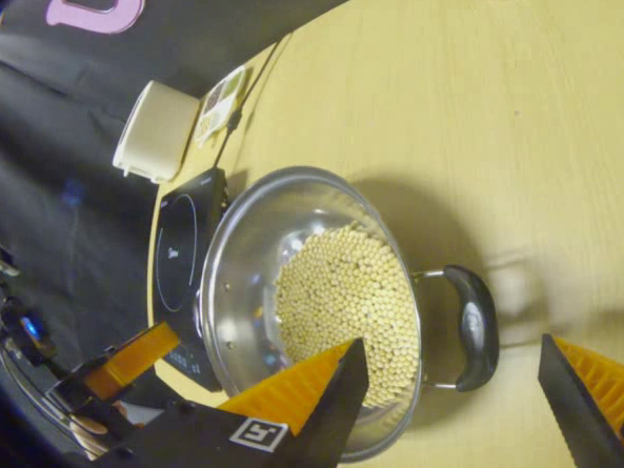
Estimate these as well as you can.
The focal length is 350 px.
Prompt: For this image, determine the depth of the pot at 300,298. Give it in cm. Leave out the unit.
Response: 34.0

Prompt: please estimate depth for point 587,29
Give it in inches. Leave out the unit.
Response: 6.5

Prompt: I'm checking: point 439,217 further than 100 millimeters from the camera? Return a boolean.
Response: True

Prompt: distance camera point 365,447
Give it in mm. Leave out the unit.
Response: 184

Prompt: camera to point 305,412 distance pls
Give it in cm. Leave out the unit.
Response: 9.9

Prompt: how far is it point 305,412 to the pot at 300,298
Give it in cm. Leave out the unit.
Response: 24.2

